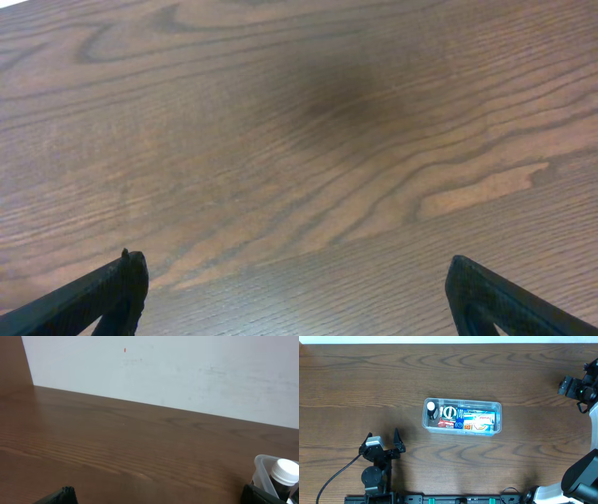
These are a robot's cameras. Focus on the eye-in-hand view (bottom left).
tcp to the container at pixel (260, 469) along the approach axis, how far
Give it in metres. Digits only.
0.114
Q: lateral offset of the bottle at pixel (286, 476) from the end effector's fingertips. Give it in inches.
right 6.2
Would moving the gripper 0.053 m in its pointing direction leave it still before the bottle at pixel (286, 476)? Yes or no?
yes
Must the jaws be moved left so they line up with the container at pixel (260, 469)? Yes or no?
no
